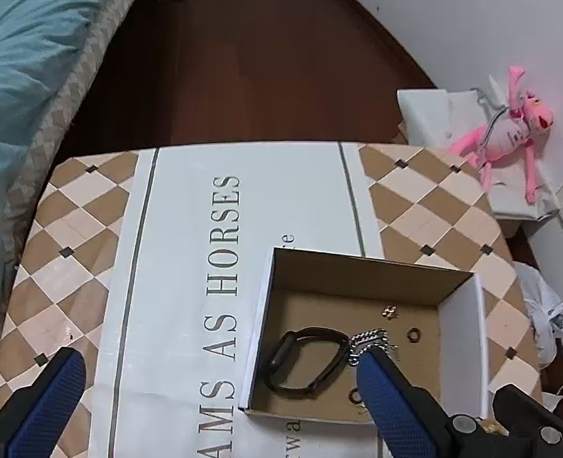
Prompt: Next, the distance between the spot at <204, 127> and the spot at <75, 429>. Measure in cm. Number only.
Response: 100.9

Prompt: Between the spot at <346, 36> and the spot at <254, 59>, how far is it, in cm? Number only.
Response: 53.4

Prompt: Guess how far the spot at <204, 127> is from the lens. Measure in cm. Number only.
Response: 109.5

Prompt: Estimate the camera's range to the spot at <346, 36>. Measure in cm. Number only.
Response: 153.0

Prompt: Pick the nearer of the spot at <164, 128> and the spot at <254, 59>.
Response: spot at <164, 128>

